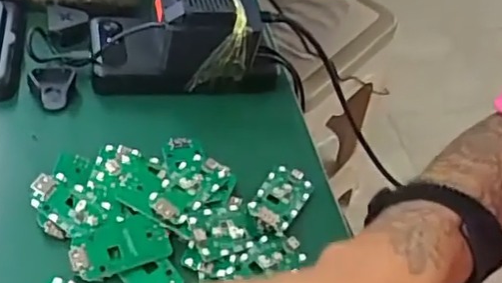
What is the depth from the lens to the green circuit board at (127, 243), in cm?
38.1
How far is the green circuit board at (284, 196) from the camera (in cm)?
42.9
